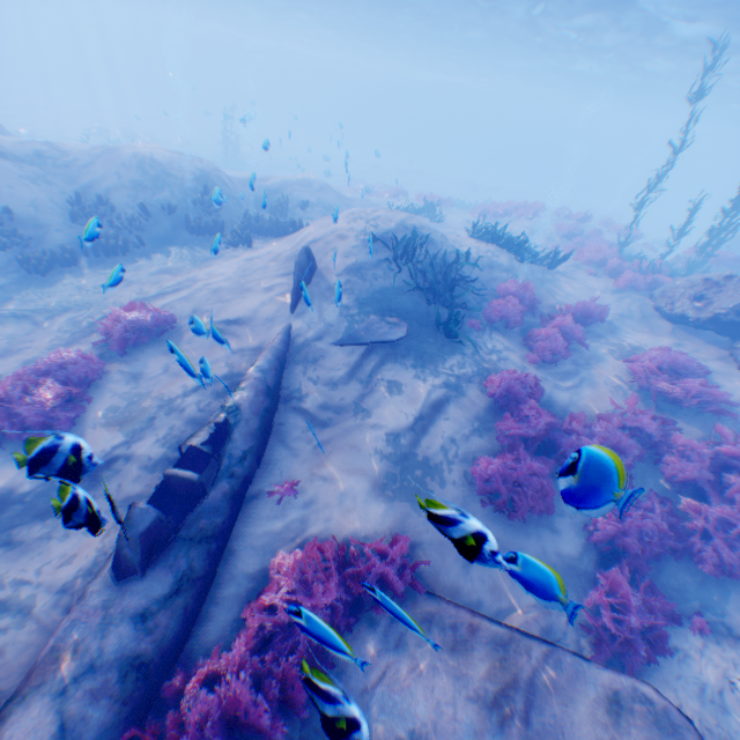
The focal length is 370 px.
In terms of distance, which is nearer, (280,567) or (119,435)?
(280,567)

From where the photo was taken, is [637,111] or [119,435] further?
[637,111]

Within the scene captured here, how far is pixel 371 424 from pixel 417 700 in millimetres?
4027

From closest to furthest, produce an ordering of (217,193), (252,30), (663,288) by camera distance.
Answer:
(217,193) < (663,288) < (252,30)

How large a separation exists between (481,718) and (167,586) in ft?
13.0

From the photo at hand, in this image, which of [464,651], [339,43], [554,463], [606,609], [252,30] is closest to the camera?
[464,651]

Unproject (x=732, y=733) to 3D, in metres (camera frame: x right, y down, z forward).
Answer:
(5.14, 5.16, 5.25)

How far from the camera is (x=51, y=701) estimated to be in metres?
3.61

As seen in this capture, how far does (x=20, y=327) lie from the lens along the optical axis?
882 centimetres

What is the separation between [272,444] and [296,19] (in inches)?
2075

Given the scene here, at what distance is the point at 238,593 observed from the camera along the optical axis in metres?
5.10

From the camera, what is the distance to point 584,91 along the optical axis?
49531mm

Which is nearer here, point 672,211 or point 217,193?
point 217,193

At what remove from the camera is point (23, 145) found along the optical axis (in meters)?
12.1

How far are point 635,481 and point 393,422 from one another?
5112mm

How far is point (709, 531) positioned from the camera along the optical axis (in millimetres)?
6664

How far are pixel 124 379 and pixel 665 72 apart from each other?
4660 centimetres

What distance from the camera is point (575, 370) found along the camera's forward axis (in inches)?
368

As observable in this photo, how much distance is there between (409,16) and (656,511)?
131 feet

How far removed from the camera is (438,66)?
53.0m

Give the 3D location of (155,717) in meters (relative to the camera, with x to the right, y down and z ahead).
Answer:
(-2.25, 3.64, 3.88)

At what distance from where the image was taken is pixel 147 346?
322 inches

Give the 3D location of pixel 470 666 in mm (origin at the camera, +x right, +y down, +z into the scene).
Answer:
(1222, 3623, 4520)
